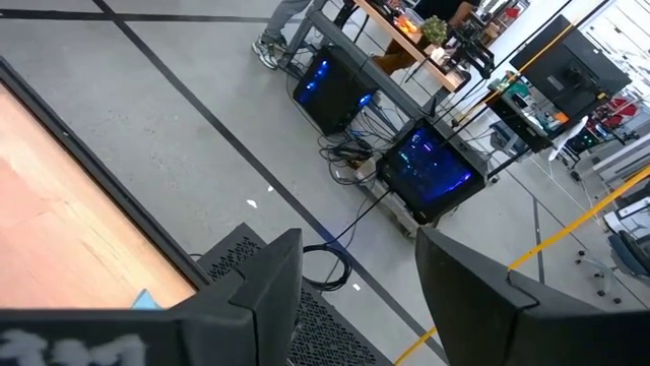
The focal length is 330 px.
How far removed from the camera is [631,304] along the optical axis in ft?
11.961

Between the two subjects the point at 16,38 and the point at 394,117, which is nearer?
the point at 16,38

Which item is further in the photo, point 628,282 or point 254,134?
point 628,282

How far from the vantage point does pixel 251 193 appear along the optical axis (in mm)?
1824

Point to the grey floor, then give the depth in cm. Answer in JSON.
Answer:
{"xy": [153, 81], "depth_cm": 192.6}

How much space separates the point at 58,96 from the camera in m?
1.527

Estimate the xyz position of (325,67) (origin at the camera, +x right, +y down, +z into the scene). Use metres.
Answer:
(-0.005, -0.891, 2.508)

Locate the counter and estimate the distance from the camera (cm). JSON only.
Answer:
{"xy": [46, 193], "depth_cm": 42.9}

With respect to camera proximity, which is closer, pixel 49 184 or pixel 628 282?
pixel 49 184

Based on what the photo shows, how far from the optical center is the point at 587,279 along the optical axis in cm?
373.8

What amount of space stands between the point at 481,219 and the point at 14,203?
10.719ft

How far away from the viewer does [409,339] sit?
6.027ft

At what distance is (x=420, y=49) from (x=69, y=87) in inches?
78.46

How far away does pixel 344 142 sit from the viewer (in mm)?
2726

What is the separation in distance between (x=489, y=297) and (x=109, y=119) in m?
1.917

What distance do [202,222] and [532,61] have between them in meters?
2.691

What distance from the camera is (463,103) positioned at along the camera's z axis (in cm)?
261.4

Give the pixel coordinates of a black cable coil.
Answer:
[325,266]

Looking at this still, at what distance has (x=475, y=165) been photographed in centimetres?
212.9

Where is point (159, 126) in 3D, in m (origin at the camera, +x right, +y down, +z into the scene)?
(-0.891, -0.309, 1.752)
